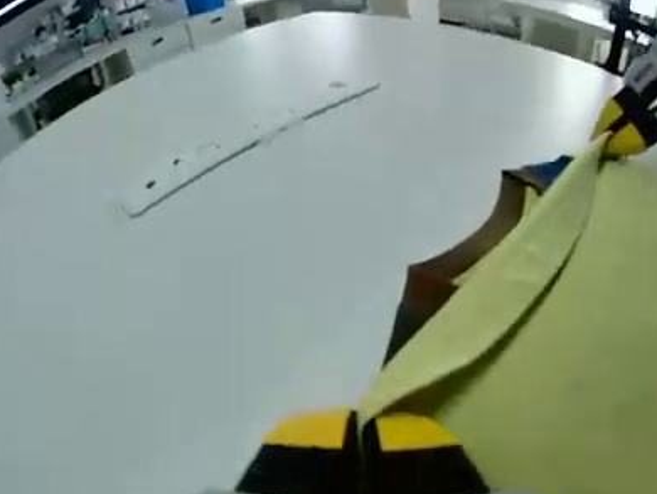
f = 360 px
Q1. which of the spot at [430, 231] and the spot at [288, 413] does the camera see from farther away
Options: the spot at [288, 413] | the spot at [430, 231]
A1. the spot at [430, 231]

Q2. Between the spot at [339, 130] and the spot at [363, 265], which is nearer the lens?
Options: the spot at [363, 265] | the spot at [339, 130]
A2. the spot at [363, 265]

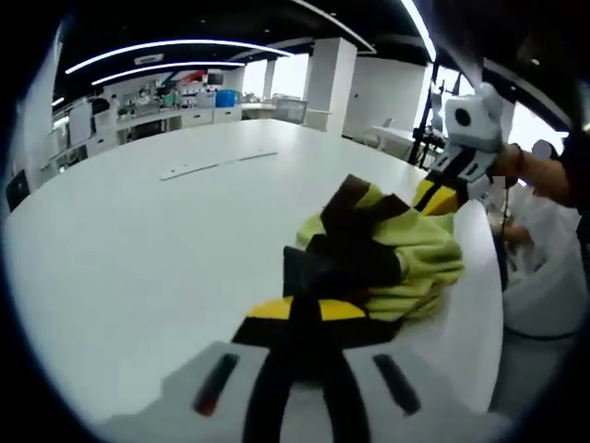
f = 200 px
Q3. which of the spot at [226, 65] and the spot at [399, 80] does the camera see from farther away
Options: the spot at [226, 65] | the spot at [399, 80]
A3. the spot at [226, 65]

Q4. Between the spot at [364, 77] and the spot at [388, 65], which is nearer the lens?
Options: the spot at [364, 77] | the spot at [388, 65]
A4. the spot at [388, 65]

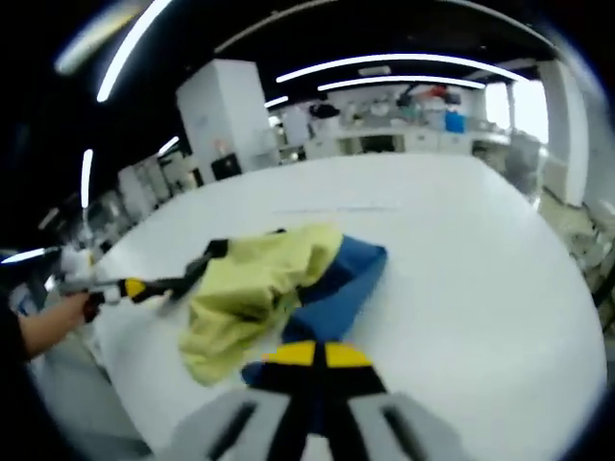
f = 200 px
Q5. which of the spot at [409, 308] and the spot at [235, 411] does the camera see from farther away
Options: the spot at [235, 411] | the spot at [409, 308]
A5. the spot at [409, 308]

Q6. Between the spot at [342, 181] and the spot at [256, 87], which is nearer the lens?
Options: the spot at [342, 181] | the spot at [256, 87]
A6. the spot at [342, 181]

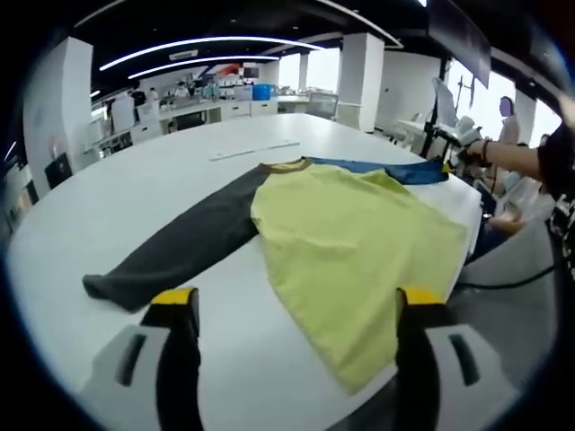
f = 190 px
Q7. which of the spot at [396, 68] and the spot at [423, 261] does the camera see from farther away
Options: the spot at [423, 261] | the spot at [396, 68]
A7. the spot at [396, 68]

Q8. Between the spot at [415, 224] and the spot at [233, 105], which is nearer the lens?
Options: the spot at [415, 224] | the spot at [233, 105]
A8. the spot at [415, 224]

